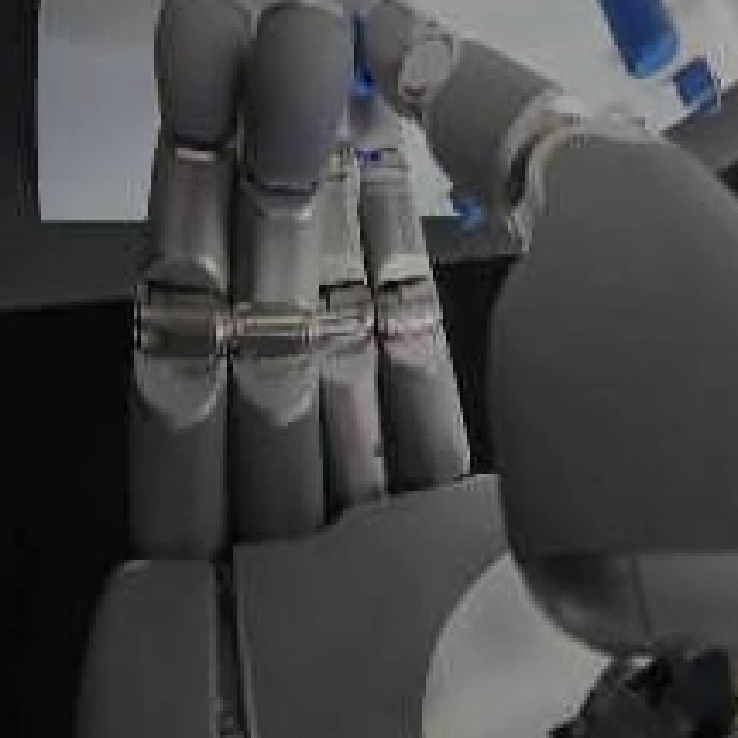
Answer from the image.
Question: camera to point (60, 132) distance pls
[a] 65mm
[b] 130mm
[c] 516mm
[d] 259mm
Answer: [b] 130mm

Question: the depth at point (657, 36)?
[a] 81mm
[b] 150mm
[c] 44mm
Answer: [a] 81mm

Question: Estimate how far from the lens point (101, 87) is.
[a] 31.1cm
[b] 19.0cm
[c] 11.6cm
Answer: [c] 11.6cm

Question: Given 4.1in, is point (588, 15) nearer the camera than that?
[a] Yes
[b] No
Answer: [b] No

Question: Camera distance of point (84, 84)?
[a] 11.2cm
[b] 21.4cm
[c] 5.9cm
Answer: [a] 11.2cm

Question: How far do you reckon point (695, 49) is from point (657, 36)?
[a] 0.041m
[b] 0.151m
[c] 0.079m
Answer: [b] 0.151m

